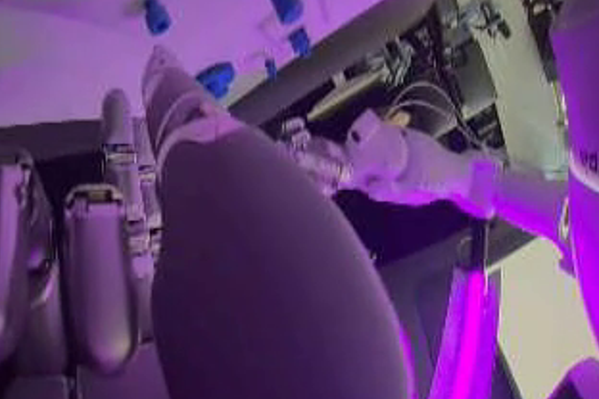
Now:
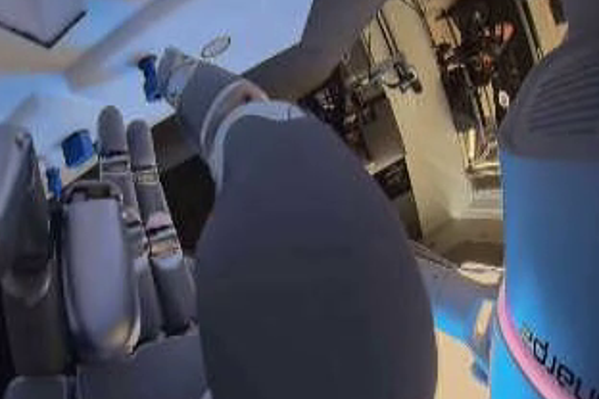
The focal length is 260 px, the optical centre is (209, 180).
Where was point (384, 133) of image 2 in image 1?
[476, 76]
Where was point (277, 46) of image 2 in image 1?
out of view
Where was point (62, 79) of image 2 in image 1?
out of view
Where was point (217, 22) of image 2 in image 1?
out of view
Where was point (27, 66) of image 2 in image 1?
out of view
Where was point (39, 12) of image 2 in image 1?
out of view
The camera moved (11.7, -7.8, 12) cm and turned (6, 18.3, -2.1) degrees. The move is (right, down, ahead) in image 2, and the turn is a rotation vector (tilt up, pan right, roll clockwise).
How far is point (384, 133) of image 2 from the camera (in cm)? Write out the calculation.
Same point in image 1: (476, 76)
Lens distortion: too large to triangulate
Estimated depth ~ 127.9 cm
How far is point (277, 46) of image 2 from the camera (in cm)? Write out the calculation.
Same point in image 1: out of view, so can't triangulate
Estimated depth ~ 23.8 cm
